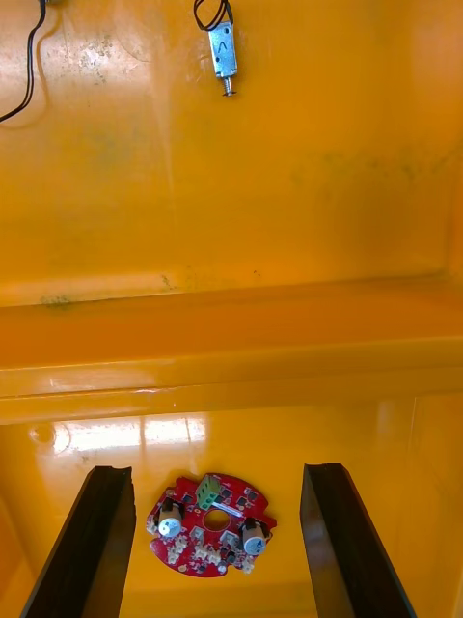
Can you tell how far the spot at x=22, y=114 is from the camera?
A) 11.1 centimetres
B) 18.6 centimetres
B

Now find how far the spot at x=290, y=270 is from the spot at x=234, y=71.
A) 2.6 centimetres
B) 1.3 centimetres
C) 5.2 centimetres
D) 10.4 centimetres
D

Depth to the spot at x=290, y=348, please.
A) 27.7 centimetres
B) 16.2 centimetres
B

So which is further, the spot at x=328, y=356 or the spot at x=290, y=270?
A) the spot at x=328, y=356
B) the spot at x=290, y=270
B

